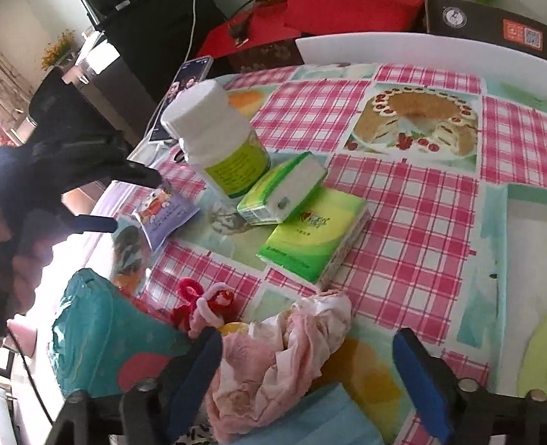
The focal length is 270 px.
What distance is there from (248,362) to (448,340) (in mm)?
105

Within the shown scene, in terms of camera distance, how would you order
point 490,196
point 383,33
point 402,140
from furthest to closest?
point 383,33 > point 402,140 > point 490,196

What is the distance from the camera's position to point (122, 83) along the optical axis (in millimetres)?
594

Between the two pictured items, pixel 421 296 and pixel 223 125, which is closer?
pixel 421 296

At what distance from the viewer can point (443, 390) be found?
0.057m

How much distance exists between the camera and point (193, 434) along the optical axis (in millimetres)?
121

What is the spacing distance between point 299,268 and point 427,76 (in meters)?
0.260

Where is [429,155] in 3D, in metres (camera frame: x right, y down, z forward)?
(0.119, -0.056, 0.181)

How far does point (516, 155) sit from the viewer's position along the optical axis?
0.146 metres

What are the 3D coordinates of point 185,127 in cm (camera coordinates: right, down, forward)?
(-6.0, -6.5, 16.8)

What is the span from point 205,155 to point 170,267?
108 mm

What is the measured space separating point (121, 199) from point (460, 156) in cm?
40.5

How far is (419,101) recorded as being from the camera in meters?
0.217

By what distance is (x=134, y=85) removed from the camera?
1.878 ft

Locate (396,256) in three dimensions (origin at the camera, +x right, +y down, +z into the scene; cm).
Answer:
(7.5, 1.9, 15.1)

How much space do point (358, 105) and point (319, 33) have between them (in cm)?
20.9

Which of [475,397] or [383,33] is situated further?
[383,33]

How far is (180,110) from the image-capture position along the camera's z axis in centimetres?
16.7

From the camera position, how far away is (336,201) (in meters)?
0.165

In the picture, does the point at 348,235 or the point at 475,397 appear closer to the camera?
the point at 475,397

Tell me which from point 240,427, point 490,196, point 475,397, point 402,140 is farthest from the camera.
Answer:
point 402,140

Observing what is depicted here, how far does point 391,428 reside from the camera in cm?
9.7

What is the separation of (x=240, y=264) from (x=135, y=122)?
795 millimetres
